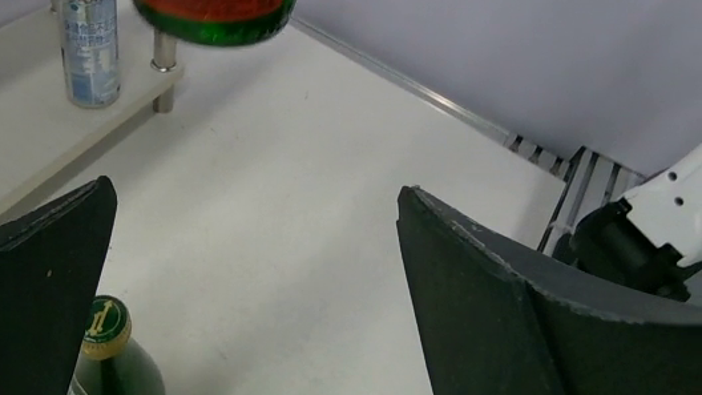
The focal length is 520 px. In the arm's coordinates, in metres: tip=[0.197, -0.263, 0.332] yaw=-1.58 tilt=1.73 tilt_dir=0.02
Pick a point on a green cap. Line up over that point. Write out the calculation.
Green cap: pixel (109, 323)
Where the gripper would land: below the image
Error right in the image ≈ -0.051 m
Error up in the image ≈ 0.026 m
Image right, in the arm's axes = (cos(yaw), sin(yaw)) = (cos(-1.58), sin(-1.58)) = (-0.009, -1.000)
Image up, in the arm's axes = (-sin(yaw), cos(yaw)) = (1.000, -0.009)
Move = error right × image right + error up × image up = -0.051 × (-0.009, -1.000) + 0.026 × (1.000, -0.009) = (0.026, 0.051) m
Target = tip + move = (0.197, -0.263) + (0.026, 0.051) = (0.223, -0.212) m
Length of the move = √(0.026² + 0.051²) = 0.057 m
Lined up before the move (within 0.02 m)? 0.057 ≥ 0.02, so no
